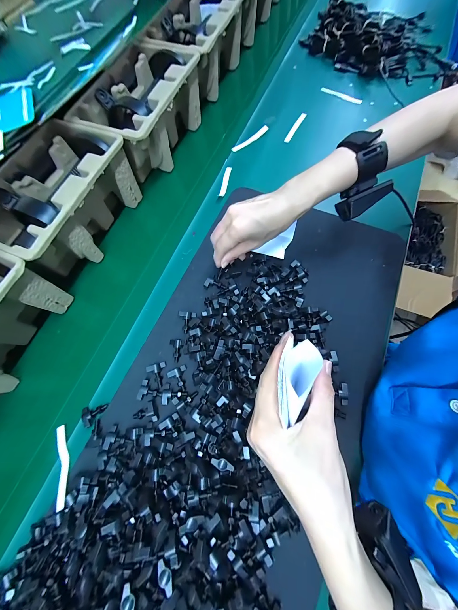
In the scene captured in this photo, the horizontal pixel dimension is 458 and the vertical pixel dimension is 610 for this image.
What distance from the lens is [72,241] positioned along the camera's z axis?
326 millimetres

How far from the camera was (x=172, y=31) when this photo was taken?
43.7cm

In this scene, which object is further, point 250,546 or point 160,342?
point 160,342

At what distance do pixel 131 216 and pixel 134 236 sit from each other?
0.036 m

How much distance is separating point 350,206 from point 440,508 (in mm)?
310

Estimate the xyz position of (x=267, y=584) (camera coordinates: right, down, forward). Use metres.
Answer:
(0.039, 0.288, 0.231)

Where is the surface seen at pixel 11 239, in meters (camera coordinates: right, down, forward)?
(-0.316, -0.095, 0.326)

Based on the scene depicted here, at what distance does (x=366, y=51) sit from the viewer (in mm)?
481

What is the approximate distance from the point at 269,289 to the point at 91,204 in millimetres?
320

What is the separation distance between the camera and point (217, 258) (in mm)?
318

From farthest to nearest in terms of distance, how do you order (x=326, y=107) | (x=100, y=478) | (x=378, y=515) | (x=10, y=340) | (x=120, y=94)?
(x=326, y=107)
(x=120, y=94)
(x=10, y=340)
(x=100, y=478)
(x=378, y=515)

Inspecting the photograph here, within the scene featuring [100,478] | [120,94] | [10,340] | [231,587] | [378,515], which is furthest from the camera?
[120,94]

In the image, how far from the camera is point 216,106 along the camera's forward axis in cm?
51.2

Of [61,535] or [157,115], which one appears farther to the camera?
[157,115]

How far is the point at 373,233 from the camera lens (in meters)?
0.369

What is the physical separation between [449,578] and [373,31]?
0.862 m

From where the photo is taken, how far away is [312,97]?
1.571ft

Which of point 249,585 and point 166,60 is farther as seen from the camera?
point 166,60

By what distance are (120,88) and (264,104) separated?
0.944 feet

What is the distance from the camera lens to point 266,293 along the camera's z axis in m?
0.329

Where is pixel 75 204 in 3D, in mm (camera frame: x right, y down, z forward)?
(-206, -136, 303)

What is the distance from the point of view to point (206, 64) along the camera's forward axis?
0.431m

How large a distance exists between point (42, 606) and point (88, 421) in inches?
6.12
